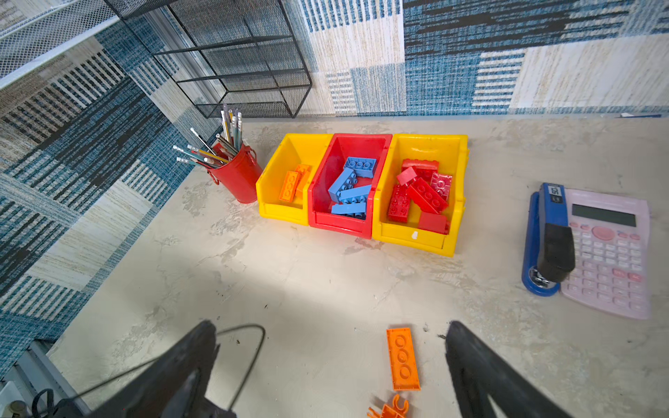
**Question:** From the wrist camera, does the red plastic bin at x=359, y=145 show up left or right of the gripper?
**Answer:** Should be right.

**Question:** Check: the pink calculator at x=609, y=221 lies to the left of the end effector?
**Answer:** no

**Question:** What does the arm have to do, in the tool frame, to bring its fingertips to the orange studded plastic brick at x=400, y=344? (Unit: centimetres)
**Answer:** It's 9.5 cm right, 20.7 cm down and 13.9 cm forward in the gripper's frame.

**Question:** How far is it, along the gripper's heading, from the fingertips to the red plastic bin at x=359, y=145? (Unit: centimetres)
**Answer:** Roughly 40.9 cm ahead of the tips.

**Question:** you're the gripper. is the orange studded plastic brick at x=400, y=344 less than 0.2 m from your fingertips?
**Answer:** no

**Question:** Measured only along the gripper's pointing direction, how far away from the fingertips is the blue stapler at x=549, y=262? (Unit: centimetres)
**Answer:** Approx. 14.9 cm.

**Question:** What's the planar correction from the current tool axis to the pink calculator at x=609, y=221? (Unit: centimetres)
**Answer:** Aligning the claw with the pink calculator at x=609, y=221 in the gripper's frame takes 37.1 cm right and 6.9 cm down.

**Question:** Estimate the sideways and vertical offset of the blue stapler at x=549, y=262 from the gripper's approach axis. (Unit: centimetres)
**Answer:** In gripper coordinates, pointing the fingers straight at the blue stapler at x=549, y=262 calls for a shift of 25.2 cm right and 8.7 cm down.

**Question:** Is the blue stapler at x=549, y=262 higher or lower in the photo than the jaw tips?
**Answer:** In the photo, the blue stapler at x=549, y=262 appears higher than the jaw tips.

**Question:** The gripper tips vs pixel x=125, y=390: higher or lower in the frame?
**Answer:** In the frame, the gripper tips appear higher than pixel x=125, y=390.

